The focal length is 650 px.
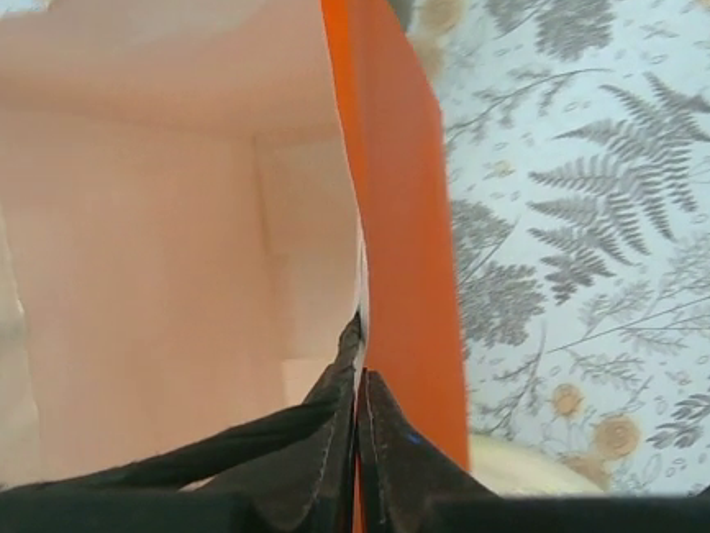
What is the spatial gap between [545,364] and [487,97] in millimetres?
184

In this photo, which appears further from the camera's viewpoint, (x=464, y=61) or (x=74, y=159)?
(x=464, y=61)

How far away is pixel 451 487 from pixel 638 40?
0.418m

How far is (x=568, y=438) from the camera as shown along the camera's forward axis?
420 mm

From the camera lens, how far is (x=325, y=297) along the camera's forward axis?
37.8 cm

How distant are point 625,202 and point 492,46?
0.136m

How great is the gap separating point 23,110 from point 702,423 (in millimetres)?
410

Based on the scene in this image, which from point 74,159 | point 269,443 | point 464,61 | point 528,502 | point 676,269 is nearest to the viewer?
point 528,502

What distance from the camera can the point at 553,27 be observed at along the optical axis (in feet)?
1.415

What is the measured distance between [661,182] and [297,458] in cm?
39.1

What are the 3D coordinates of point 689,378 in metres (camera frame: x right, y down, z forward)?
(0.215, 0.072, 0.405)

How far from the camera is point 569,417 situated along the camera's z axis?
42.0 centimetres

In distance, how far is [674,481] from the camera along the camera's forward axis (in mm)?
404

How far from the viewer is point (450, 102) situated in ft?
1.459

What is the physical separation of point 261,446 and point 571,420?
370 millimetres

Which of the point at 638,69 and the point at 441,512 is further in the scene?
the point at 638,69

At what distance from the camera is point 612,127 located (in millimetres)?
421

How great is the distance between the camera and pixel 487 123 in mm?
439

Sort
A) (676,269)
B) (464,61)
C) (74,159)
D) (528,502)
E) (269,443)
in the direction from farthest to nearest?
(464,61)
(676,269)
(74,159)
(269,443)
(528,502)

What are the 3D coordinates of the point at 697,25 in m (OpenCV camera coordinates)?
(0.217, -0.152, 0.411)

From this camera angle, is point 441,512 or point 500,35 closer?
point 441,512

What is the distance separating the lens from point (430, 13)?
0.450 m

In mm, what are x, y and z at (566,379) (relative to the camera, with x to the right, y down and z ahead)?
(141, 75, 422)
